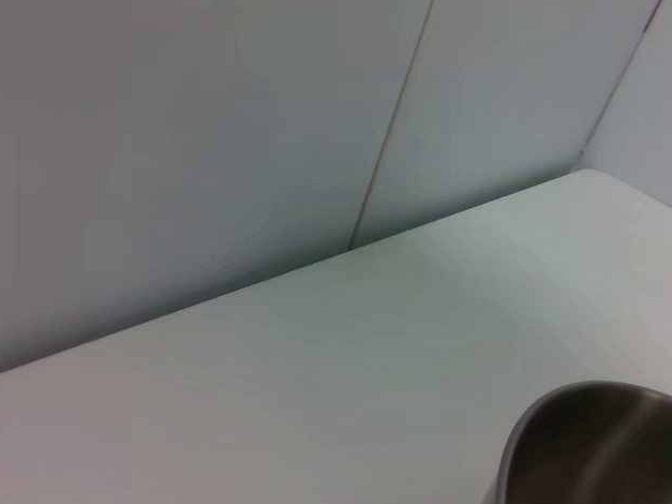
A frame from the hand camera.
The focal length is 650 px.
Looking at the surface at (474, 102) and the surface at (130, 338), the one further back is the surface at (474, 102).
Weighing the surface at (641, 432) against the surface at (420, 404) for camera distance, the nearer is the surface at (641, 432).
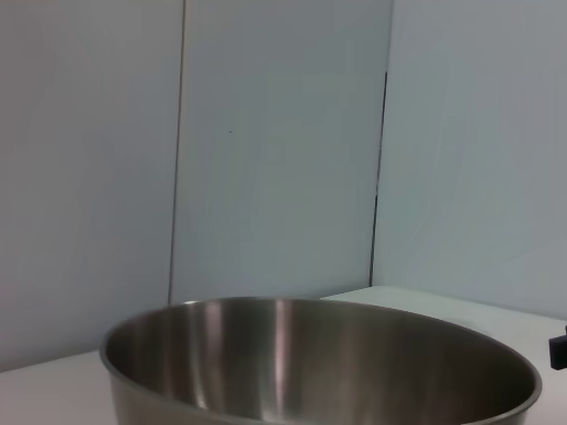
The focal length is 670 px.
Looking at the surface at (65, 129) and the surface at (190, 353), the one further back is the surface at (65, 129).
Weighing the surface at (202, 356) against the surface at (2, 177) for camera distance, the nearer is the surface at (202, 356).
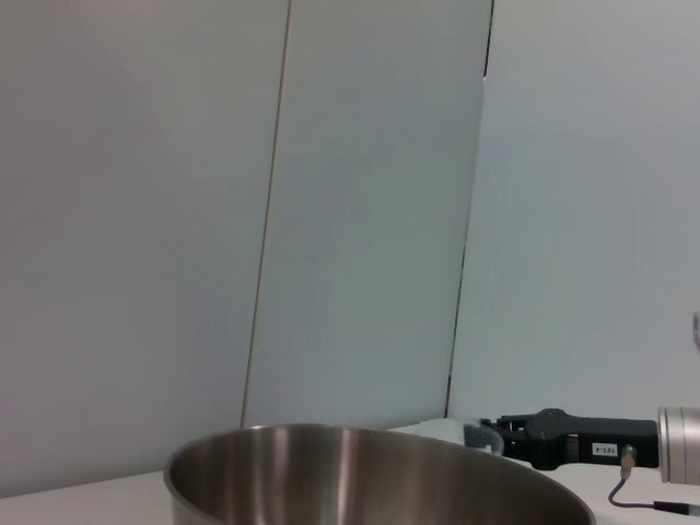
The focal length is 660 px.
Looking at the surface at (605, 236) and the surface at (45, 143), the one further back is the surface at (605, 236).
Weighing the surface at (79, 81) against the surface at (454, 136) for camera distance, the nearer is the surface at (79, 81).
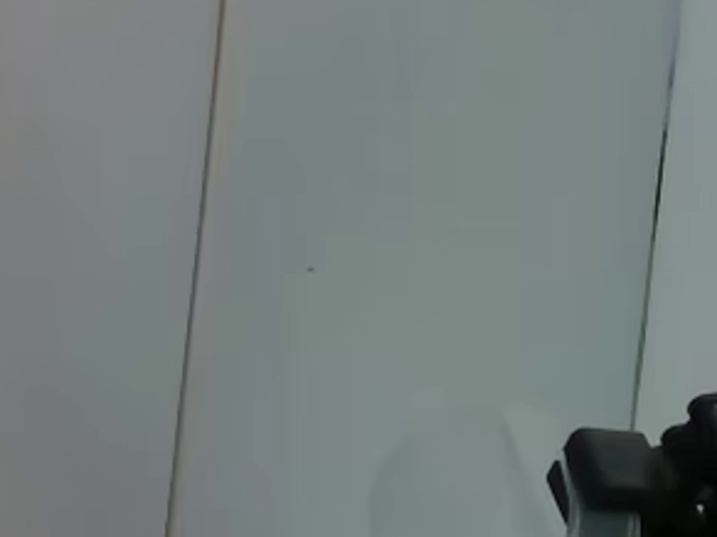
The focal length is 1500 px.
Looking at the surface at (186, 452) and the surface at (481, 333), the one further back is the surface at (481, 333).
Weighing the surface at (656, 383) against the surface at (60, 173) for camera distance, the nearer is the surface at (60, 173).
